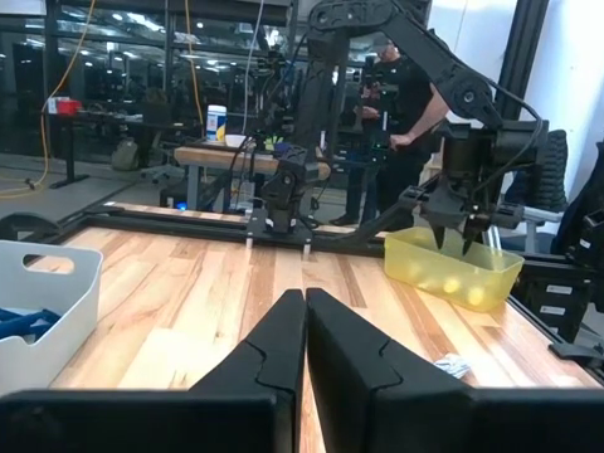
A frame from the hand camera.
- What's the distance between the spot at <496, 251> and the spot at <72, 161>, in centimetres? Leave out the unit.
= 421.9
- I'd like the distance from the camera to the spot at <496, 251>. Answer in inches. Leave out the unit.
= 27.5
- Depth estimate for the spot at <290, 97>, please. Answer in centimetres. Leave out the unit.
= 75.3
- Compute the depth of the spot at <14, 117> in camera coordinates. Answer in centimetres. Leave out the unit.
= 395.8
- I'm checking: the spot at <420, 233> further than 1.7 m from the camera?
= no
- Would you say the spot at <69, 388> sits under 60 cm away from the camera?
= yes
